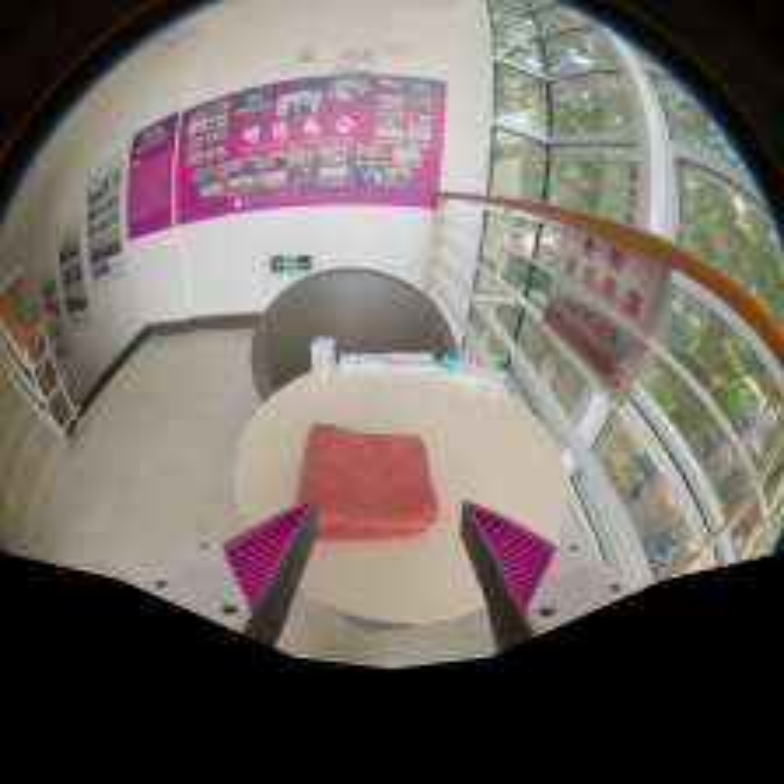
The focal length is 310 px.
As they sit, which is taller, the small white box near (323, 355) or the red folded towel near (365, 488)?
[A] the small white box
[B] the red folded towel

[A]

